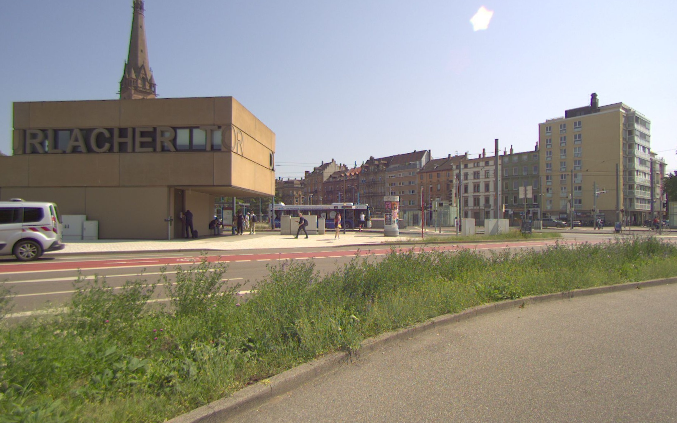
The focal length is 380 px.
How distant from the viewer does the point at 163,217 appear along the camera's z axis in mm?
20218

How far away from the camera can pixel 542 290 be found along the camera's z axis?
6.65 meters

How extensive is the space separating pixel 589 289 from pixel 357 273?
4624 millimetres

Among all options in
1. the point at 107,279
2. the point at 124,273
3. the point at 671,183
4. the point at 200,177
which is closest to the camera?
the point at 107,279

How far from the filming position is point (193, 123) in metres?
20.7

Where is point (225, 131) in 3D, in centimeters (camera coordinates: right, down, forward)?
(-610, -413, 2038)

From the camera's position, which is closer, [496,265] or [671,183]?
[496,265]

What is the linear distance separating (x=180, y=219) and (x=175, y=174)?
308cm

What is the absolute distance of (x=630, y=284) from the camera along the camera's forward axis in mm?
7874

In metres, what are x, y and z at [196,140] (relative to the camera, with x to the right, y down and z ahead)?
(-7.82, -3.73, 20.79)

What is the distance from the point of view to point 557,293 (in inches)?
267

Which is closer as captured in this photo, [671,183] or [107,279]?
[107,279]

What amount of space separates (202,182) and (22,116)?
11240 mm

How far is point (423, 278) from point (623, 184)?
306 feet

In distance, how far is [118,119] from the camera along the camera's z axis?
822 inches

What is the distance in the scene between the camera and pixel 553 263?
772cm

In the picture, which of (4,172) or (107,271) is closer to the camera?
(107,271)

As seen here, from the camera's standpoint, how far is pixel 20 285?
293 inches

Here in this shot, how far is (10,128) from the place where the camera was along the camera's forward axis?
2142cm

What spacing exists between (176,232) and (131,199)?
9.70ft

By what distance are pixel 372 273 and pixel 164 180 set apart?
18.0 meters

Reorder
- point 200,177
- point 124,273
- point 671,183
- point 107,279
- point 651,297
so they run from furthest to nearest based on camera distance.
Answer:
point 671,183
point 200,177
point 124,273
point 107,279
point 651,297

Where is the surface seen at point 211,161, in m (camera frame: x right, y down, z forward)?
(-6.87, -2.61, 20.44)
